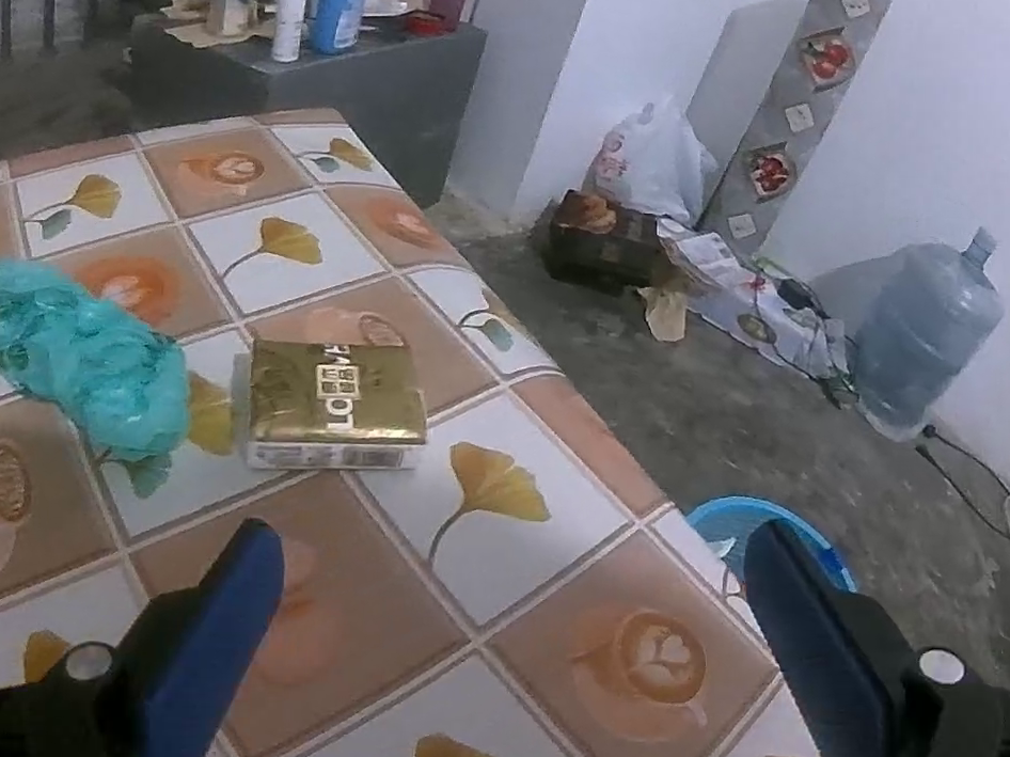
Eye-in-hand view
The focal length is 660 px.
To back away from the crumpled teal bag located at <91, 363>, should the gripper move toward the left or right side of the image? right
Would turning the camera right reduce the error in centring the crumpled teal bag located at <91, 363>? no
